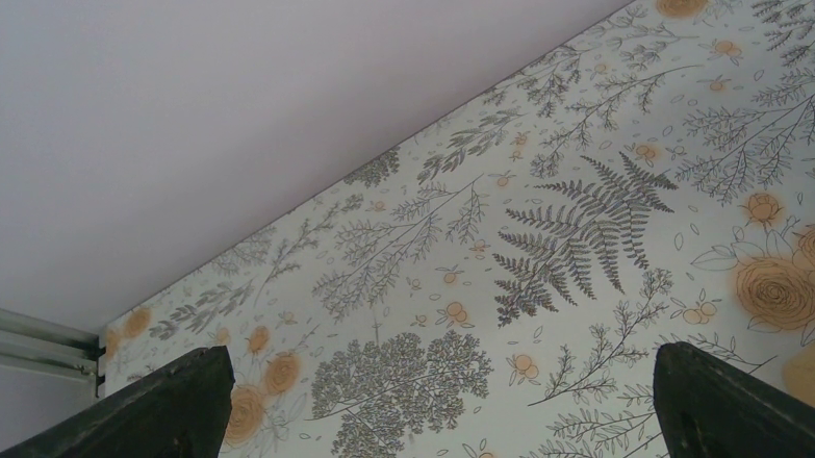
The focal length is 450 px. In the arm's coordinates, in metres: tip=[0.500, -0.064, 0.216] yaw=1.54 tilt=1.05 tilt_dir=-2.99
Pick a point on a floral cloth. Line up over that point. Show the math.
Floral cloth: pixel (621, 212)
Going straight down, the gripper lands at: (550, 453)
Offset right in the picture ≈ 0.071 m
Offset up in the picture ≈ 0.146 m
Picture right, in the arm's axes = (cos(yaw), sin(yaw)) = (cos(1.54), sin(1.54)) = (0.031, 1.000)
Picture up, in the arm's axes = (-sin(yaw), cos(yaw)) = (-1.000, 0.031)
Move = offset right * picture right + offset up * picture up = 0.071 * (0.031, 1.000) + 0.146 * (-1.000, 0.031) = (-0.144, 0.076) m
Target = tip + move = (0.500, -0.064) + (-0.144, 0.076) = (0.356, 0.012) m
Distance to move = sqrt((-0.144)^2 + 0.076^2) = 0.163 m
Already lined up (within 0.02 m)? 0.163 >= 0.02, so no
